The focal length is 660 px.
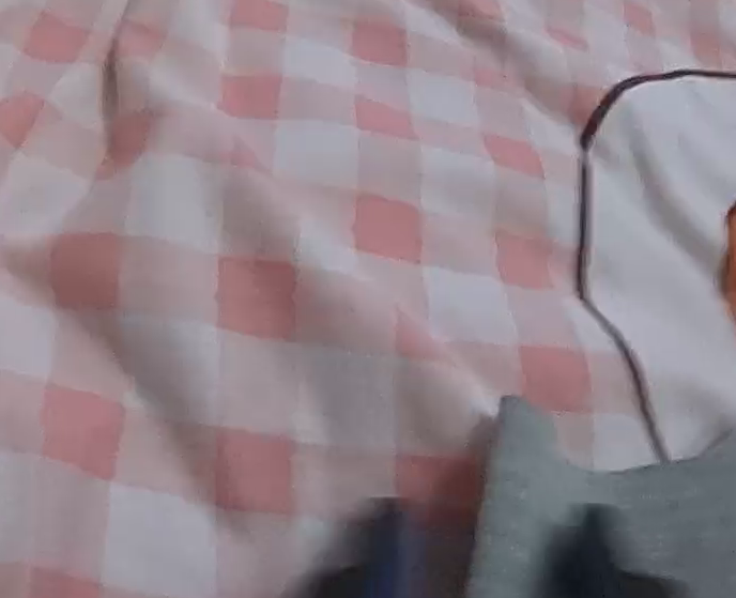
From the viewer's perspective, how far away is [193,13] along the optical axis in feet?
0.544

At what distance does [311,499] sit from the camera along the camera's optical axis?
0.119m

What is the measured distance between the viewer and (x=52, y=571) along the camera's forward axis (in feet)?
0.321

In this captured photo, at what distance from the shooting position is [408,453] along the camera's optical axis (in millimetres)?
127

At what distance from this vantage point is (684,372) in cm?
16.1

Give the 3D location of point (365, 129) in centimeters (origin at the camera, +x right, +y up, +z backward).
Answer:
(-0.2, 4.4, -16.8)

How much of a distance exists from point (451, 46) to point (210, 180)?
0.326 ft

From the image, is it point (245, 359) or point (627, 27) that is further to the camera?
point (627, 27)

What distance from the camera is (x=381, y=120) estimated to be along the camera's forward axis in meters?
0.172

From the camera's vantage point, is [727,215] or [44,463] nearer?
[44,463]

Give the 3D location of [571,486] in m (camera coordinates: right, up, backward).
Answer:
(0.041, -0.039, -0.126)

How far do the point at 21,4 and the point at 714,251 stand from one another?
223 millimetres

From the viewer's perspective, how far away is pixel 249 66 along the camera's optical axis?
166 mm

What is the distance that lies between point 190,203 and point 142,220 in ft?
0.035

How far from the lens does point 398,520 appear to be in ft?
0.374

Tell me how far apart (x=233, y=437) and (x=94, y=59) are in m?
0.106

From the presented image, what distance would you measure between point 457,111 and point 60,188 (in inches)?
4.30

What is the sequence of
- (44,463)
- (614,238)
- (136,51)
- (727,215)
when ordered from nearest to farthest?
(44,463) → (136,51) → (614,238) → (727,215)

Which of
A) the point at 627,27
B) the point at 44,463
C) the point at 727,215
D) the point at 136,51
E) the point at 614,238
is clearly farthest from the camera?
the point at 627,27

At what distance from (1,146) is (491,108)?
13.5 cm

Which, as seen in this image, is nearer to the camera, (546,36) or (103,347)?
(103,347)

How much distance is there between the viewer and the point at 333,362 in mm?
130

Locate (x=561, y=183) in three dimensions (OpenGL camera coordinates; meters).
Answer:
(0.055, 0.034, -0.182)
